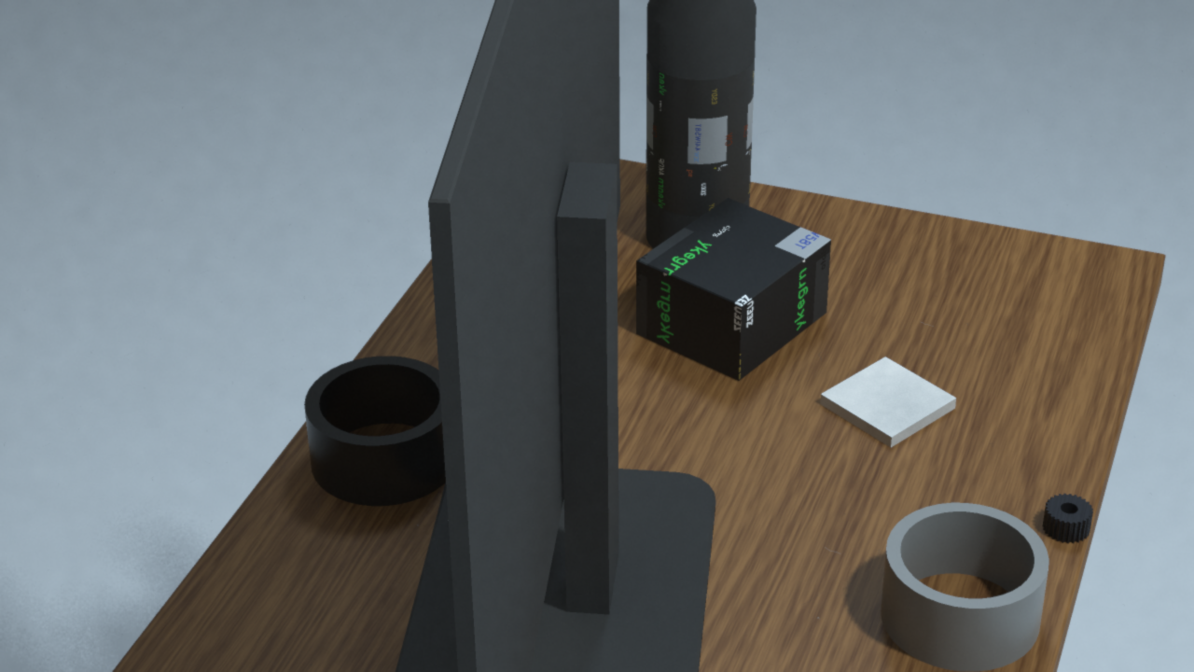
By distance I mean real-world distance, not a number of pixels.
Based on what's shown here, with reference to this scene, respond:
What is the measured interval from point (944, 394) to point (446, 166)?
696 mm

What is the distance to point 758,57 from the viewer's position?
3735 millimetres

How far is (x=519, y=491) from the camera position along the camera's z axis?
3.372 ft

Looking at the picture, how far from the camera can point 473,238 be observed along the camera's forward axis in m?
0.85

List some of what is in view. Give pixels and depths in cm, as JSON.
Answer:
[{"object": "box", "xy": [732, 287], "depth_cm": 144.2}]

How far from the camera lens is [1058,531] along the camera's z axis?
1319 mm

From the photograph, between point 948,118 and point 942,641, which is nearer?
point 942,641

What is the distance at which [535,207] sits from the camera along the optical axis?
103.2 centimetres

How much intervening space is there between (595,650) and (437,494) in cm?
18.3

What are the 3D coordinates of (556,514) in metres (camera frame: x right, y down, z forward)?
(-0.022, 0.098, 1.193)

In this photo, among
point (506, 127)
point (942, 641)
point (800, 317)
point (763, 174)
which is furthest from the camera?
point (763, 174)

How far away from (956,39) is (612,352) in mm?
2721

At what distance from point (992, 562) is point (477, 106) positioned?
0.57 metres

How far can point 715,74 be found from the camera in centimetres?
149.3

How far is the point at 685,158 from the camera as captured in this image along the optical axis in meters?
1.53

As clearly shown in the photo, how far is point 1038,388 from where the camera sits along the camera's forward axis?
1451 mm

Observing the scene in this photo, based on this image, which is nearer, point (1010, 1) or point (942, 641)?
point (942, 641)

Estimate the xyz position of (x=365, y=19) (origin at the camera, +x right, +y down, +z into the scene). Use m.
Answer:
(-0.413, -0.564, 3.868)
